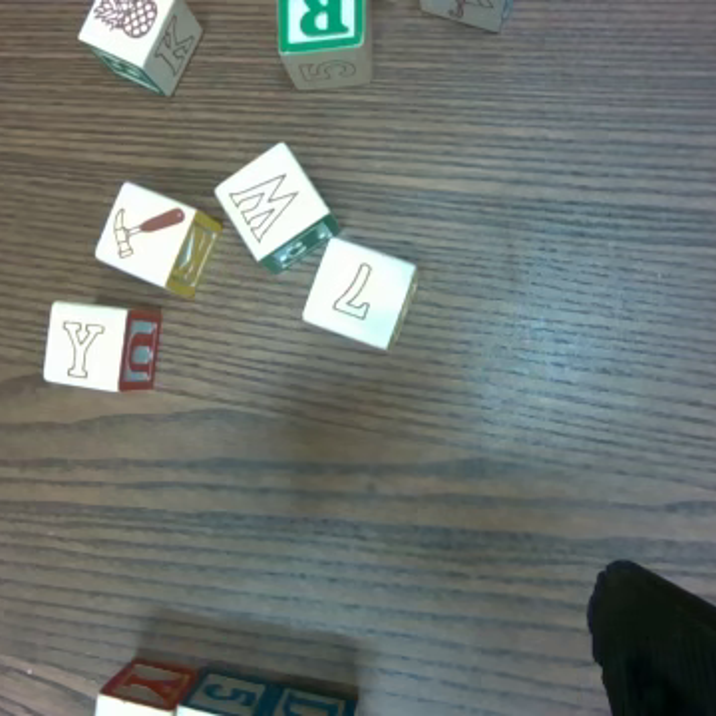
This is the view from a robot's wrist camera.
Ignoring sideways offset, the red-lettered cube at pixel (152,687) is ahead of the fingertips along the gripper's axis by 91 millimetres.
In the wrist view, the vertical jog that puts the tool tip in line with the pale wooden cube at pixel (142,32) is 81 millimetres up.
The along-axis distance from the fingertips to the pale wooden cube at pixel (142,32) works out to 187 millimetres.
For the fingers to line up with the pale wooden cube at pixel (142,32), the hand should shift 53 millimetres left.
The end effector points straight at the red-lettered cube at pixel (152,687) after shifting 49 millimetres left and 137 millimetres down.
